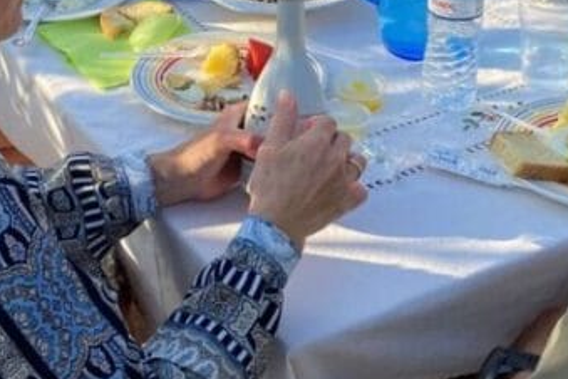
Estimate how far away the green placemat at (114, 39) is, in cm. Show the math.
Opposite edges: (61, 59), (190, 28)
Actual size ≈ 21.7 cm
Apparent size = sqrt((190 - 61)^2 + (59 - 28)^2) = 133 px
Focal length ≈ 1210 px
Depth = focal length * actual size / apparent size = 1210 * 21.7 / 133 = 197.4 cm
